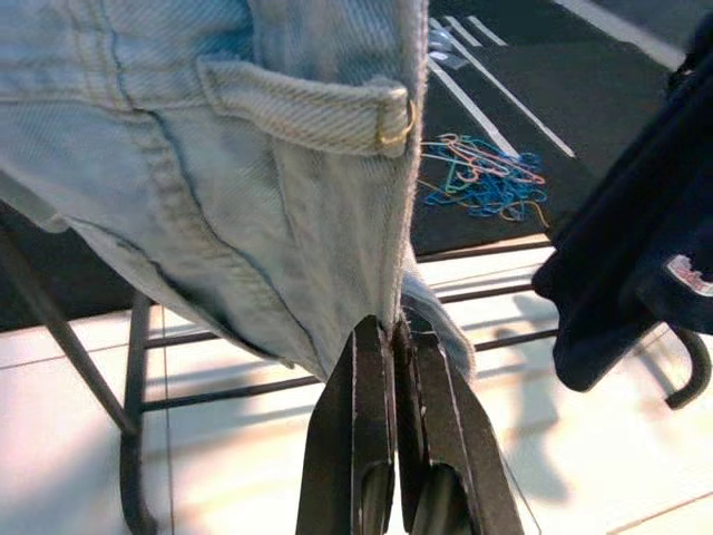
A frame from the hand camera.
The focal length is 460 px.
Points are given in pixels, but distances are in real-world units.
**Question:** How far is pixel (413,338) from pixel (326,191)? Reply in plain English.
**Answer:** Roughly 3.7 cm.

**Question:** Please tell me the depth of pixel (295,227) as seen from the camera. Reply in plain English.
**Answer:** It's 12.7 cm away.

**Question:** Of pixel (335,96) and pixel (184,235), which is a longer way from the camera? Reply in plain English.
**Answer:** I think pixel (184,235).

